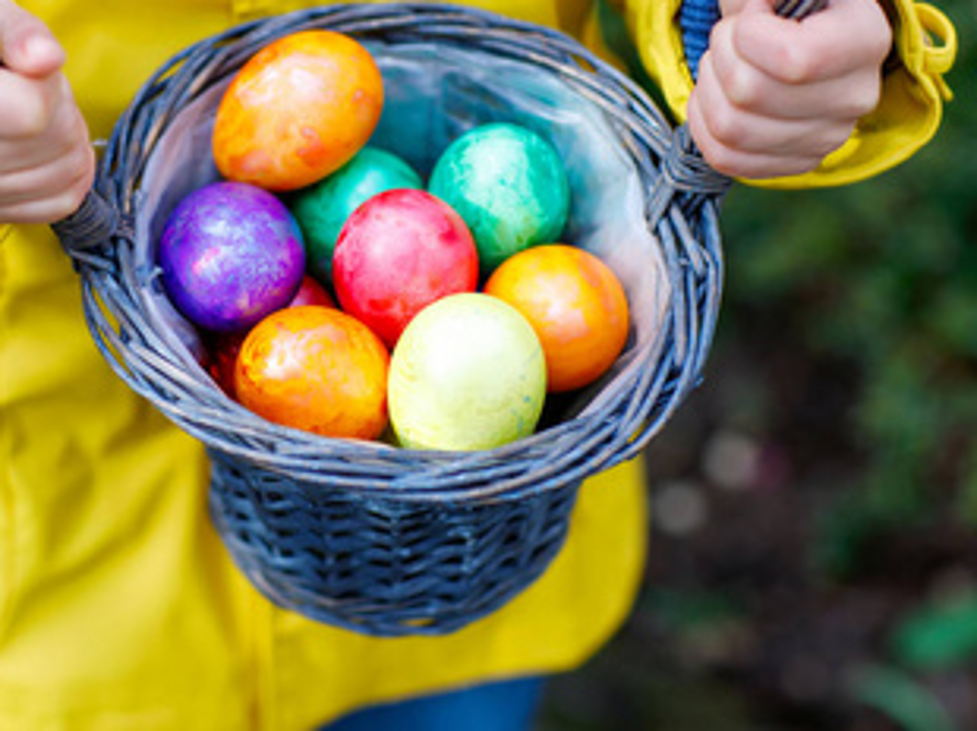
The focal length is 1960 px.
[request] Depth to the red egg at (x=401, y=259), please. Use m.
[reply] 0.580
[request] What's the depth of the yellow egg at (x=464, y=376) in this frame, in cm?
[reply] 54.8
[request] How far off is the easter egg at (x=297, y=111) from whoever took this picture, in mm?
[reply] 579
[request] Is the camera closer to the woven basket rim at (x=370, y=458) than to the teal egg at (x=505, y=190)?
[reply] yes
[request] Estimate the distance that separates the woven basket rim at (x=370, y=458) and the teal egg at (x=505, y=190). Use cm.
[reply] 11.8
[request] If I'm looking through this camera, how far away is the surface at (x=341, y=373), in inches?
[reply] 22.3
